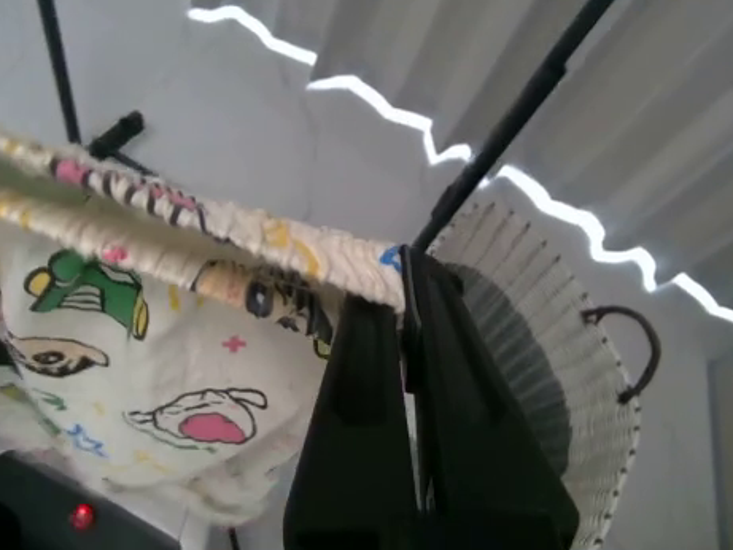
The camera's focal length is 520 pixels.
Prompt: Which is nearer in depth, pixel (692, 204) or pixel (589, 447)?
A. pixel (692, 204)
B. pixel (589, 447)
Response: B

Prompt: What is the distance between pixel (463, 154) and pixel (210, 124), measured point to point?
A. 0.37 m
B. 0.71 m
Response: B

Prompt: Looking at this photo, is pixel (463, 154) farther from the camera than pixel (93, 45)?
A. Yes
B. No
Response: A

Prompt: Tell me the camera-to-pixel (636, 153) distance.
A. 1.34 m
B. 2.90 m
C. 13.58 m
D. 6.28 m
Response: A

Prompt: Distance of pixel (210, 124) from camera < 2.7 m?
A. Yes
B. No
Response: A

